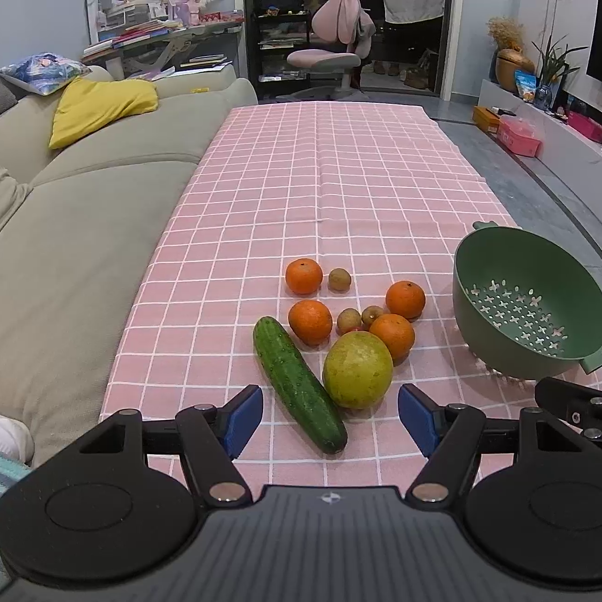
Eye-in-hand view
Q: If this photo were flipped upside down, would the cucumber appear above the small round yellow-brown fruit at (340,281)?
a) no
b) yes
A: b) yes
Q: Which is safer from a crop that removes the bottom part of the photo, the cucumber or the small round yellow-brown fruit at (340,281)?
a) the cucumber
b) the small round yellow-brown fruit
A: b) the small round yellow-brown fruit
